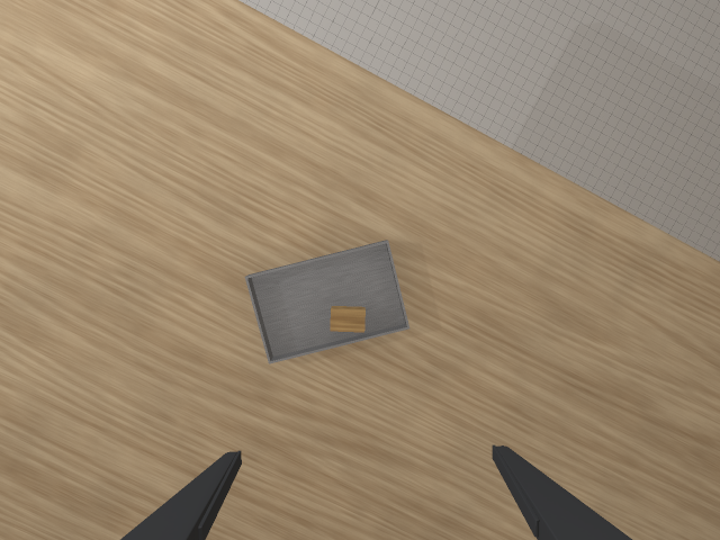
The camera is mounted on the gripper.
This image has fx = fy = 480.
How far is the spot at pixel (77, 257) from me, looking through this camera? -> Somewhere near 43 cm.
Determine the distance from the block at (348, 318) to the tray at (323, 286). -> Somewhere around 4 cm.
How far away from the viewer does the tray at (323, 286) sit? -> Looks like 44 cm.
